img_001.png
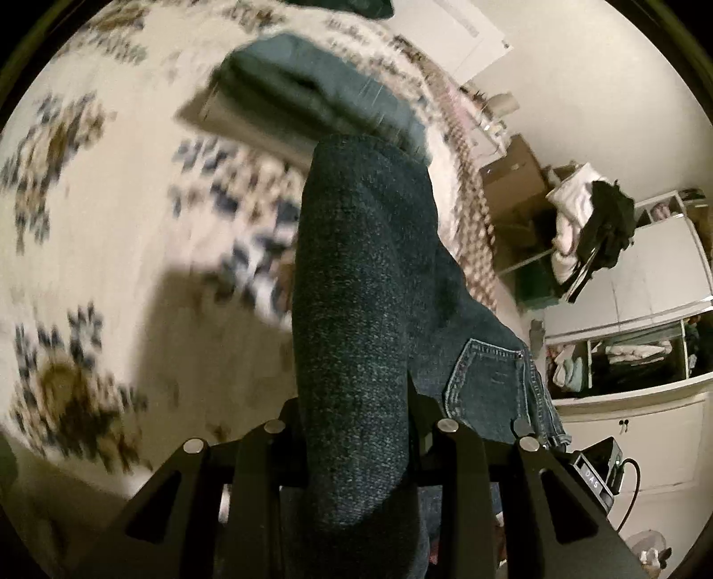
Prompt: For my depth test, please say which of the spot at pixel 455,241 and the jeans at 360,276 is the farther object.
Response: The spot at pixel 455,241.

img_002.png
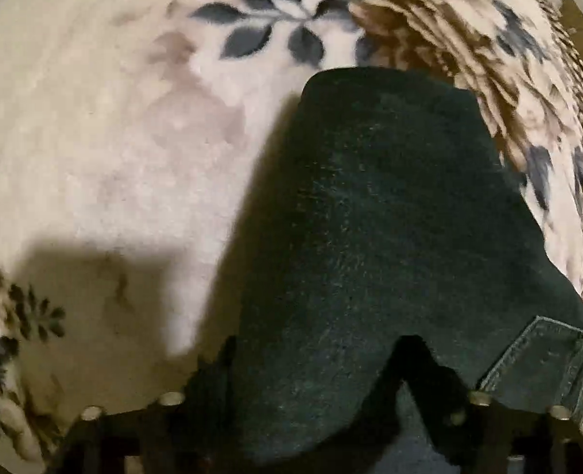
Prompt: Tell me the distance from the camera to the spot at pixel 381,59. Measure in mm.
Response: Approximately 123 mm.

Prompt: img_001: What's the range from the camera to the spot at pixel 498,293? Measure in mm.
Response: Approximately 1738 mm.

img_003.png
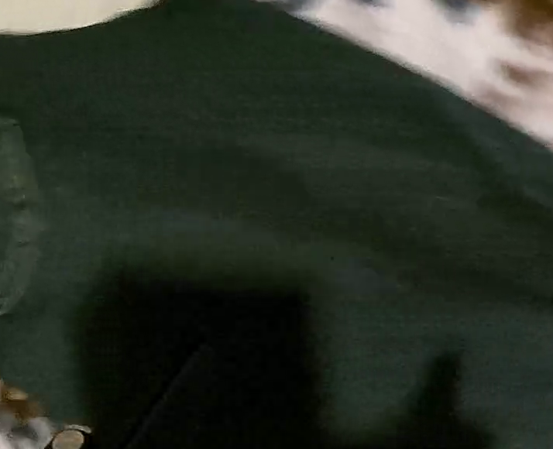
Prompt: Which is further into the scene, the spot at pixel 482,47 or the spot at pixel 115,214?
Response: The spot at pixel 115,214.

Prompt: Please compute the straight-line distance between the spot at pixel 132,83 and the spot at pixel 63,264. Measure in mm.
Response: Approximately 72 mm.

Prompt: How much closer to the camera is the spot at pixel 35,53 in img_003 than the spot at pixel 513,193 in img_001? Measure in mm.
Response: 1362 mm.

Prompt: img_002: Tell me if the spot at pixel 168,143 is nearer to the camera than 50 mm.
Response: No.

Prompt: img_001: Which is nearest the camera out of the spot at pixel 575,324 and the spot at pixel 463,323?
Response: The spot at pixel 463,323.

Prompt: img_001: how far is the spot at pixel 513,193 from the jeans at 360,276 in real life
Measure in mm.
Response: Approximately 1937 mm.

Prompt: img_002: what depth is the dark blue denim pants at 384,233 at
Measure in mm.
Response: Approximately 111 mm.

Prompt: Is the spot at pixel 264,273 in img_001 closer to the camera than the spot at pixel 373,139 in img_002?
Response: No.

